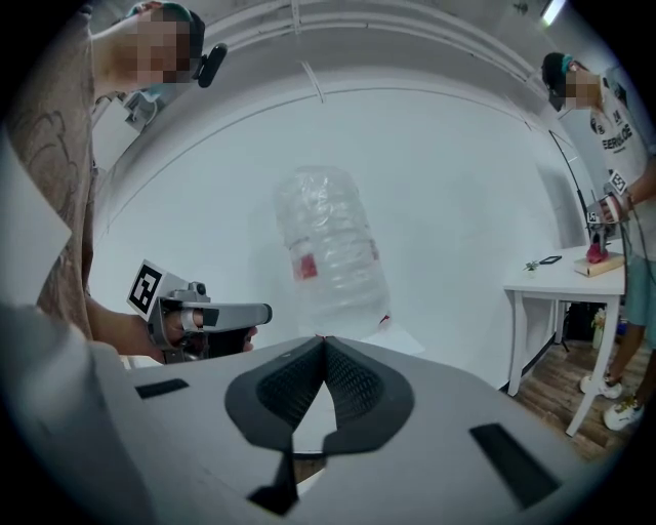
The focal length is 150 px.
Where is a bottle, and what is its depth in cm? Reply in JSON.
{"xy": [342, 294], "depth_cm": 35.9}
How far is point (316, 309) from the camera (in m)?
0.387
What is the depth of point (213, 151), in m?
0.747
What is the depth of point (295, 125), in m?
0.722
